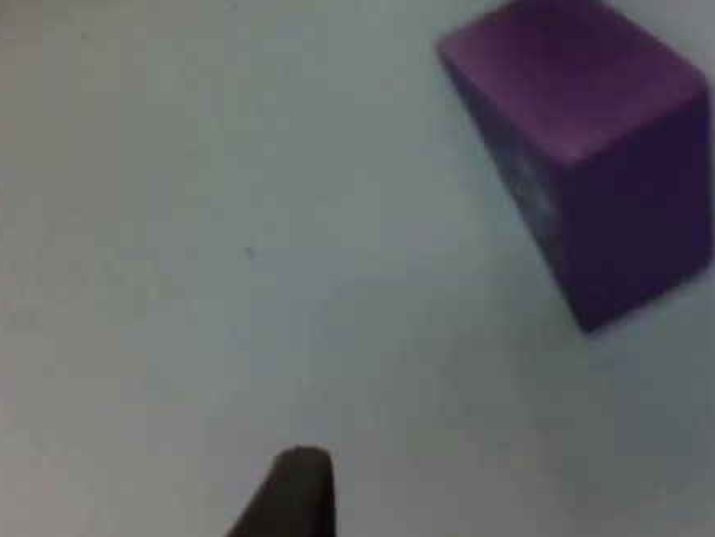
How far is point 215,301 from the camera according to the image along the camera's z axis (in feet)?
0.577

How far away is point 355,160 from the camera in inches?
7.13

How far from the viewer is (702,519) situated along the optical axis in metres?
0.186

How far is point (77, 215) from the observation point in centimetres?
17.4

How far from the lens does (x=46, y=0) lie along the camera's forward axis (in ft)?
0.575

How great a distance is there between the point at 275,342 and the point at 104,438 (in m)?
0.033

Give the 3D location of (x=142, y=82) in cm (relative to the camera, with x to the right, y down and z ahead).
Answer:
(-3.8, -3.3, 17.7)

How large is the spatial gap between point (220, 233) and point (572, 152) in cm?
6.4

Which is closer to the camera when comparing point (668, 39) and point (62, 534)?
point (62, 534)

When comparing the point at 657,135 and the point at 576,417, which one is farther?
the point at 576,417

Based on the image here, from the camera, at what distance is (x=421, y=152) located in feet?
0.600

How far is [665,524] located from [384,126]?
91 mm

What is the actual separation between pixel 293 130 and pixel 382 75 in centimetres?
2.0

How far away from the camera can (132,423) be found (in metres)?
0.173

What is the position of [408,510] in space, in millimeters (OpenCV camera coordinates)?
(9, 43, 178)

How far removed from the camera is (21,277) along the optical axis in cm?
17.2
